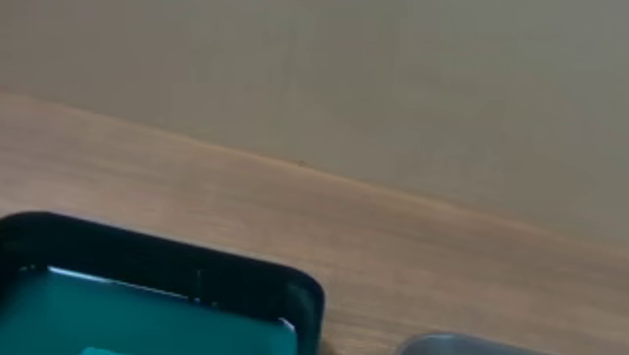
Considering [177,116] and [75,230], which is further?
[177,116]

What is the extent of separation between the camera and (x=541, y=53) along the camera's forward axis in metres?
0.555

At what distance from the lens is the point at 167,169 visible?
0.557 meters

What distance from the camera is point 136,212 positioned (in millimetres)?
483

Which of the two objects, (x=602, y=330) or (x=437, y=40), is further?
(x=437, y=40)

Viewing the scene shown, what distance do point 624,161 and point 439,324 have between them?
0.931 feet

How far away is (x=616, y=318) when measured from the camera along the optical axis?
49.2 cm

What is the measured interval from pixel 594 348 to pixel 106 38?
48.6 centimetres

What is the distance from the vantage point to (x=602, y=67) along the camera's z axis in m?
0.552

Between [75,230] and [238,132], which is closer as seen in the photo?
[75,230]

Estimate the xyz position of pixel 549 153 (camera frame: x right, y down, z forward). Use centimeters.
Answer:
(22.4, -2.3, 59.1)

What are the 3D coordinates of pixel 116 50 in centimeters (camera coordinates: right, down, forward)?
(-17.4, -11.1, 60.2)

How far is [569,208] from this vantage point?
0.612 metres

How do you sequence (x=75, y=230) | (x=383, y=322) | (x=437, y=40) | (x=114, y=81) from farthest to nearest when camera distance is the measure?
(x=114, y=81) > (x=437, y=40) > (x=383, y=322) > (x=75, y=230)

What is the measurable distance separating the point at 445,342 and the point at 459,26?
288 millimetres

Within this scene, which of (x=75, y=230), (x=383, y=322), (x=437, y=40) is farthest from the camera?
(x=437, y=40)

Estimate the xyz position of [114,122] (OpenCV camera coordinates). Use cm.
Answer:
(-18.3, -4.9, 62.1)

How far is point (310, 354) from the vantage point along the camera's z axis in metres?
0.346

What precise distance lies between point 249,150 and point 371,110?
123 millimetres

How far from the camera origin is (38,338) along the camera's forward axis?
1.114 feet

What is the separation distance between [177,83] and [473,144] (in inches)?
10.96

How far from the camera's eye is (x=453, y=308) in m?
0.454

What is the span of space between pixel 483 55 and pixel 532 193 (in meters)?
0.145
